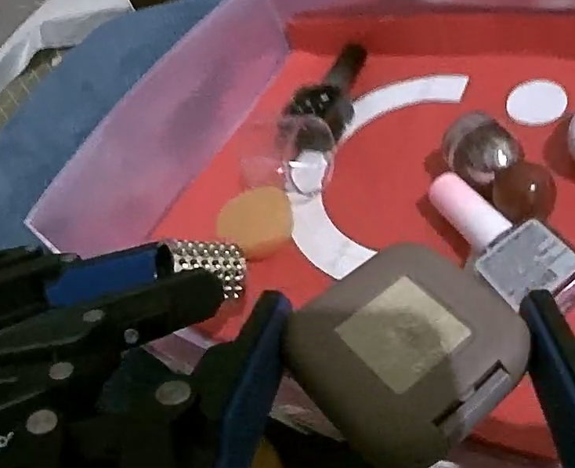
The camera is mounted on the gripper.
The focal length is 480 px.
1. Can you tell me whether the point at [86, 291] or the point at [220, 8] is closer to the camera?
point at [86, 291]
2. How far away does the point at [306, 0] sit from the point where this was shot in inches? Leave out the unit.
11.5
3. Which is nearer in depth, the point at [430, 434] or the point at [208, 339]?
point at [430, 434]
4. How far into the scene is the point at [374, 204], counting from the camera in inches? Leave out the unit.
8.9
5. how far away is the point at [305, 265] from the camera in this shot
I need it in inches. Leave out the unit.
8.7
